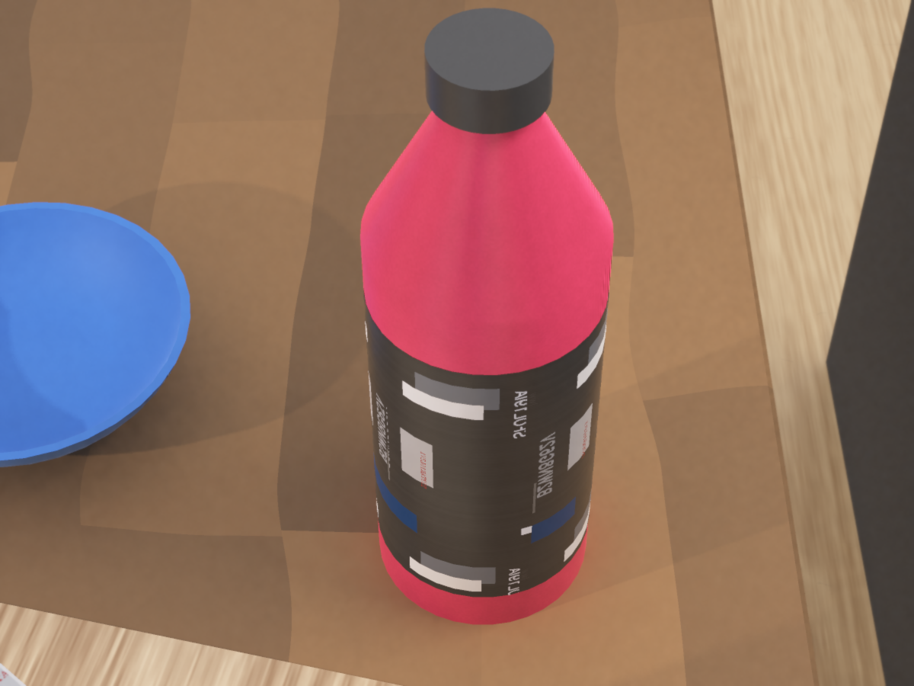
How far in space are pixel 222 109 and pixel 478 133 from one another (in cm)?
29.7

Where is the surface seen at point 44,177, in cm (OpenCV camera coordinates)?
(-15.5, -6.2, 65.7)

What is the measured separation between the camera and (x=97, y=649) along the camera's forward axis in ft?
1.706

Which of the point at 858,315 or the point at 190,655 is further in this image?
the point at 858,315

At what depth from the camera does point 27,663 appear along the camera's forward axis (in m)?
0.517

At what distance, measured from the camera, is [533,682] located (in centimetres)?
51.2

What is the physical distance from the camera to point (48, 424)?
1.879 ft

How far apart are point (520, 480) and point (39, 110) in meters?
0.304

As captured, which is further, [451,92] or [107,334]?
[107,334]

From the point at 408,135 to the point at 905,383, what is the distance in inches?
30.19

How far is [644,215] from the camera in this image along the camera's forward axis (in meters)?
0.643

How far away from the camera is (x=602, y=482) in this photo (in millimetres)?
561

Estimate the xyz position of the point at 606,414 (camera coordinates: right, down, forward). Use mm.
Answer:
(50, 24, 580)

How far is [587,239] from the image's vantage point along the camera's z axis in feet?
1.414

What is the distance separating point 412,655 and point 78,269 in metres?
0.190

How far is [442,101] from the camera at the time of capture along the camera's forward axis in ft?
1.315

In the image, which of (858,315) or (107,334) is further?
(858,315)
